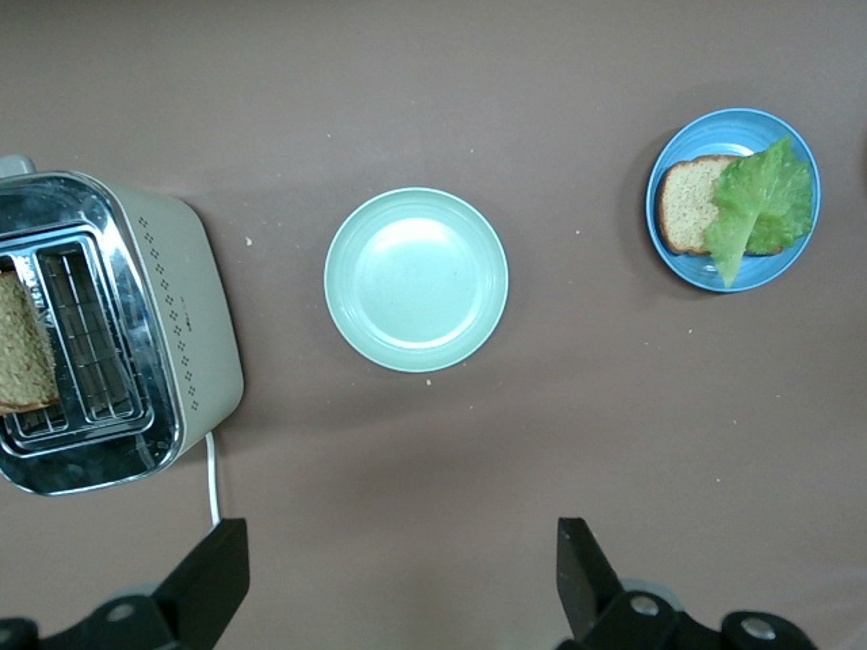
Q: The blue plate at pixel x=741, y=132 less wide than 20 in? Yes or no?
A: Yes.
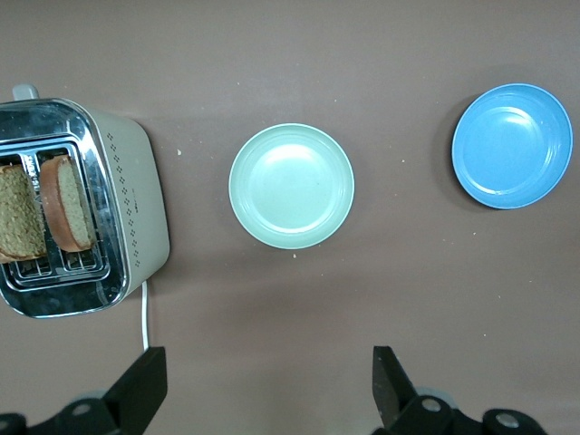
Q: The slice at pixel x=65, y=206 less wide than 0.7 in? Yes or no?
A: No.
